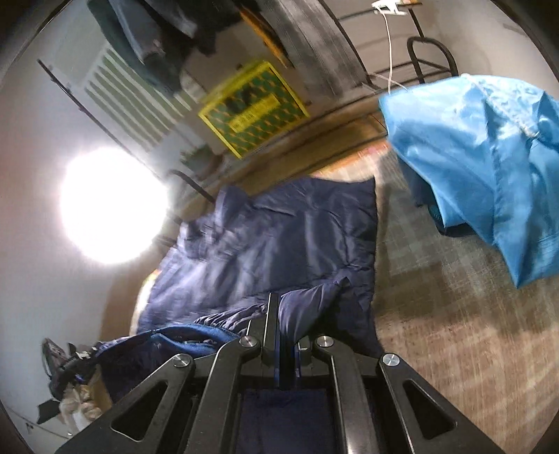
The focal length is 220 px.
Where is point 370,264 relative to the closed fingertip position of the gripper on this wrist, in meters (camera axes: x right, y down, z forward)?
(0.086, -0.013, 0.071)

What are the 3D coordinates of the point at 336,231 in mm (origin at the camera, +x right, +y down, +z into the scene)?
(62, -10, 243)

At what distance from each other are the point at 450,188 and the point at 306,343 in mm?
173

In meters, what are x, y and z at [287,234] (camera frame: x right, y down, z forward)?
(0.007, -0.009, 0.299)

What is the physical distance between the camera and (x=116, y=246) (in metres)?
0.55

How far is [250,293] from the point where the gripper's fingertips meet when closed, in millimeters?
159

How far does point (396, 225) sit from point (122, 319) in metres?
2.00

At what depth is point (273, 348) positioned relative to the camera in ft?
0.27

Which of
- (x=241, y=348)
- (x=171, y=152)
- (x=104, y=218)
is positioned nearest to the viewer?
(x=241, y=348)

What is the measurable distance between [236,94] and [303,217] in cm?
61.3

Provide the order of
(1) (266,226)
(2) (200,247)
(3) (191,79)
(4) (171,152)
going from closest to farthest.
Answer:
(1) (266,226) < (2) (200,247) < (3) (191,79) < (4) (171,152)

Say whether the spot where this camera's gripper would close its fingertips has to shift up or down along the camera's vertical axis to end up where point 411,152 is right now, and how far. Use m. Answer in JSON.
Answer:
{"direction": "up", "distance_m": 0.117}

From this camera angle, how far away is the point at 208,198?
4.054ft

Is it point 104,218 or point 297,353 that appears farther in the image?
point 104,218

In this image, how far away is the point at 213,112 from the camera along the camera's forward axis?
675mm

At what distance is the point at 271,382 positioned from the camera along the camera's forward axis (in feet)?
0.23

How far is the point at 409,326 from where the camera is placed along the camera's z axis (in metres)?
0.17

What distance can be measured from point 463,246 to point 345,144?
2.770 feet

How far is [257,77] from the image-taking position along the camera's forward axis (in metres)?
0.58

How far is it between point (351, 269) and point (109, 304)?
8.570 ft

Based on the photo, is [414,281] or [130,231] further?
[130,231]

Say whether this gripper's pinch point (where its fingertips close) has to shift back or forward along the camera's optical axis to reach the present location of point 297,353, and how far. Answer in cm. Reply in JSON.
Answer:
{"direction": "back", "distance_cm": 4.9}

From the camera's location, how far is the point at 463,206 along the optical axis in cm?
13.8

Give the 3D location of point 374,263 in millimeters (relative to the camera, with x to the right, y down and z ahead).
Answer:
(92, 23, 204)

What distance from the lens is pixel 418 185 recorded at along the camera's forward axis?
178 millimetres

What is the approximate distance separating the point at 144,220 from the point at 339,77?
0.74 meters

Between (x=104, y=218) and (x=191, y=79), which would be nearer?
(x=104, y=218)
